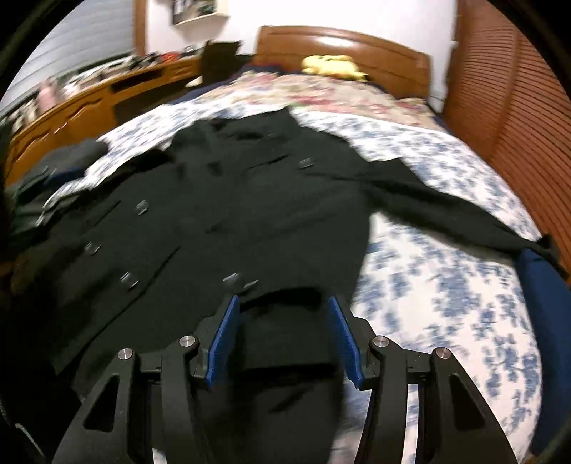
camera proximity the surface at (x=230, y=58) vs the surface at (x=380, y=356): the surface at (x=380, y=356)
3D distance between the surface at (x=394, y=311) and the surface at (x=441, y=276): 98 mm
range to the surface at (x=282, y=428): 120 mm
